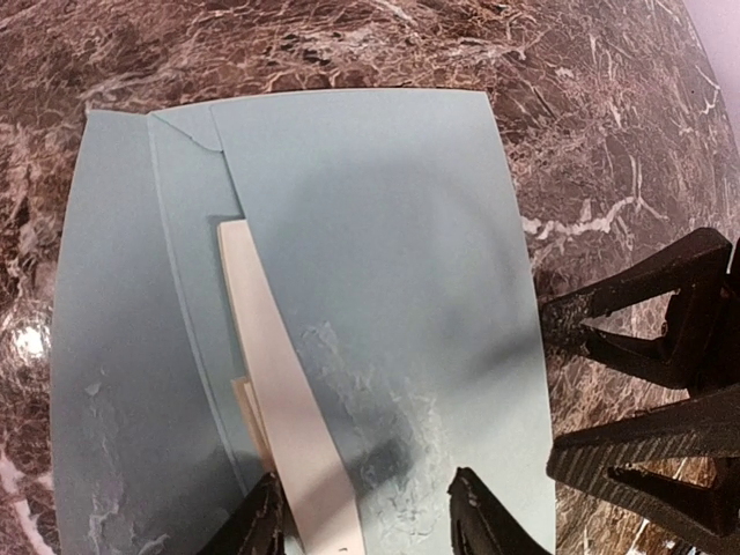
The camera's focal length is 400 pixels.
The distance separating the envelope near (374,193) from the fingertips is 7.9 cm.
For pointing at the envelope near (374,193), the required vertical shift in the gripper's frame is up.
